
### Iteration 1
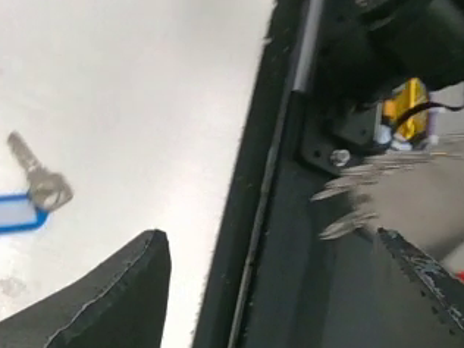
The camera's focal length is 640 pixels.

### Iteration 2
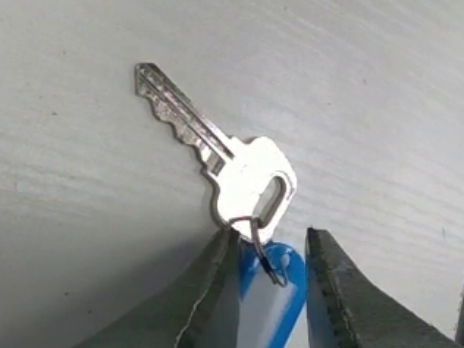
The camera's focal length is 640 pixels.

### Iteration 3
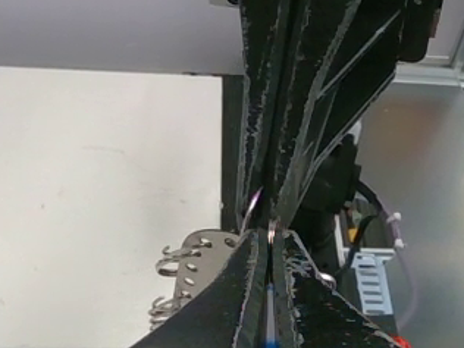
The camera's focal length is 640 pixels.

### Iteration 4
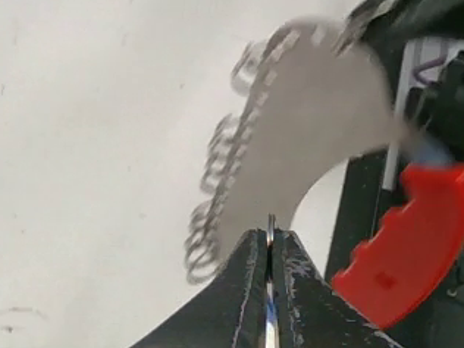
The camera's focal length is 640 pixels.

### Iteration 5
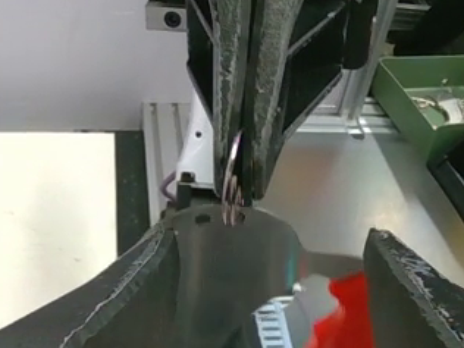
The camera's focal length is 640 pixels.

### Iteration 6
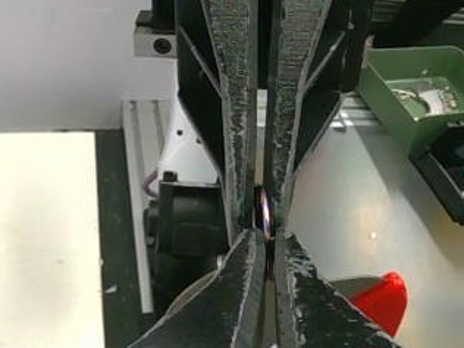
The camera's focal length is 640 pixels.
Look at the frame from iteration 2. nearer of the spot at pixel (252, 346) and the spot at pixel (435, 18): the spot at pixel (252, 346)
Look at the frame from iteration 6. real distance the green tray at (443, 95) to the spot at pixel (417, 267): 14.8 inches
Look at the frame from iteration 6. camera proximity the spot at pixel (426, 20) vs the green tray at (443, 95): the green tray at (443, 95)
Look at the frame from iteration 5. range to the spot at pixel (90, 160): 30.9 inches
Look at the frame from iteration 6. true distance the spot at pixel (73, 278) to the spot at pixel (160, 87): 12.6 inches
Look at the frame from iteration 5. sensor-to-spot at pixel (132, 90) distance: 34.0 inches
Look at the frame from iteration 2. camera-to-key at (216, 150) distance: 5.8 inches
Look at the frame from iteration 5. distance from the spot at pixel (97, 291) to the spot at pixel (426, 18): 90.5 inches
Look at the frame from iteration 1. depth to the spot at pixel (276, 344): 17.1 inches
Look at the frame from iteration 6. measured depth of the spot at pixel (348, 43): 8.1 inches
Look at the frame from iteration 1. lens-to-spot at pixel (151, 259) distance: 5.0 inches
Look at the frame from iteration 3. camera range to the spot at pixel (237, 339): 3.3 inches
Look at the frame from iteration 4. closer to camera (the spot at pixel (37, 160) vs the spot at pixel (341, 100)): the spot at pixel (341, 100)
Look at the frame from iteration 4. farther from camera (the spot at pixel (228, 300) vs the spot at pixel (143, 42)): the spot at pixel (143, 42)
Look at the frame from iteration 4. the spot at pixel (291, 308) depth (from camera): 3.7 inches
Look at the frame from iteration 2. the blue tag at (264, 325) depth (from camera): 6.3 inches
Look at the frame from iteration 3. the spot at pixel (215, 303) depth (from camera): 3.9 inches
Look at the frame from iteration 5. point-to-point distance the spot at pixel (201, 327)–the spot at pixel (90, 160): 25.4 inches
